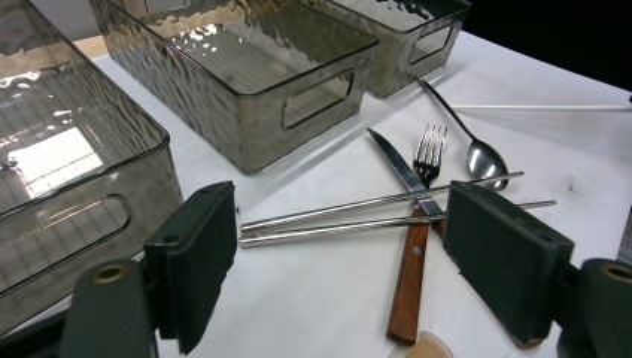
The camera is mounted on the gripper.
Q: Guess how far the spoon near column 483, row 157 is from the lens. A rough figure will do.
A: 30 cm, roughly.
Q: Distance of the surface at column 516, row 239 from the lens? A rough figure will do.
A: About 7 cm from the camera.
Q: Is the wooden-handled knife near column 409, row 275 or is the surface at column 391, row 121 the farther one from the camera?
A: the surface at column 391, row 121
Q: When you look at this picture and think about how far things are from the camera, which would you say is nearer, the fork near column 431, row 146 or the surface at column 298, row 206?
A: The closer one is the surface at column 298, row 206.
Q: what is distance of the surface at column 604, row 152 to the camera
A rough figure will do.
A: Somewhere near 34 cm.
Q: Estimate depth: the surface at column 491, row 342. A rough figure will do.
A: 19 cm from the camera.
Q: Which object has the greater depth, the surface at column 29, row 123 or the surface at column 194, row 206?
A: Farther: the surface at column 29, row 123
